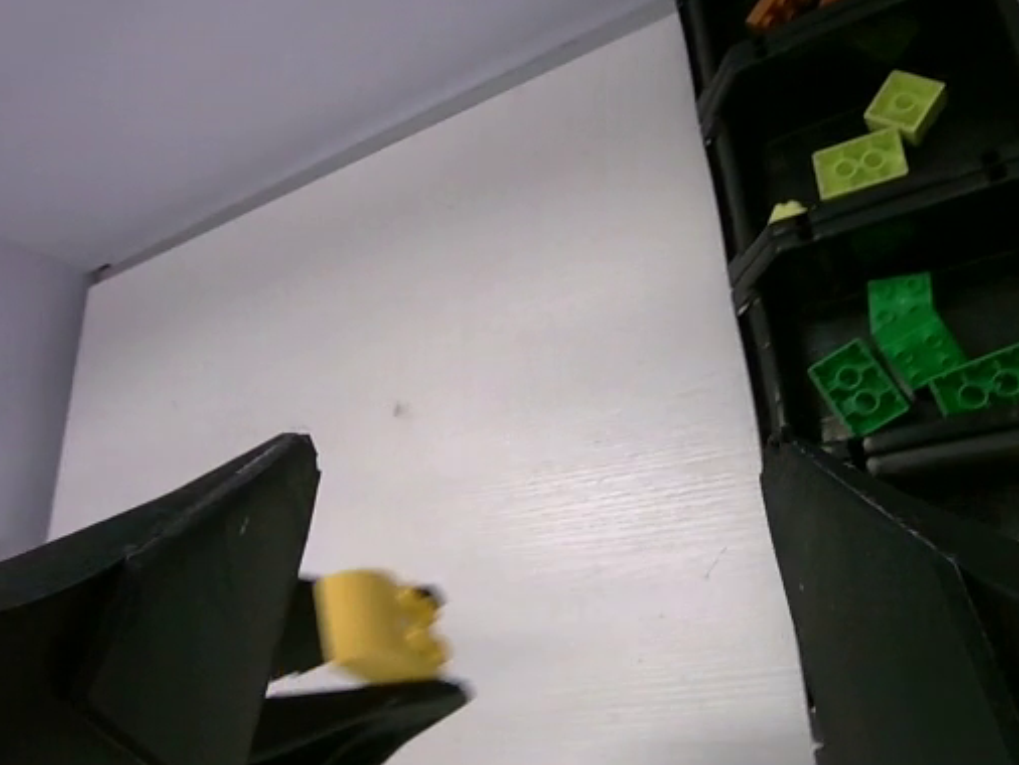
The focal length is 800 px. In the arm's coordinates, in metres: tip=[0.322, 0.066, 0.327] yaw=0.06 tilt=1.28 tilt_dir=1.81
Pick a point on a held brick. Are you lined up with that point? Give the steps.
Held brick: at (377, 627)
Where the gripper would land if lowered straight down: (871, 581)
Error right in the image ~ -0.106 m
Error up in the image ~ -0.027 m
Image right, in the arm's axes = (cos(yaw), sin(yaw)) = (cos(0.06), sin(0.06)) = (0.998, 0.060)
Image up, in the arm's axes = (-sin(yaw), cos(yaw)) = (-0.060, 0.998)
Move = error right * image right + error up * image up = -0.106 * (0.998, 0.060) + (-0.027) * (-0.060, 0.998) = (-0.104, -0.033) m
Goal = tip + move = (0.322, 0.066) + (-0.104, -0.033) = (0.218, 0.033) m
Length of the move = sqrt((-0.104)**2 + (-0.033)**2) = 0.109 m
Lined up (within 0.02 m)? 0.109 >= 0.02, so no
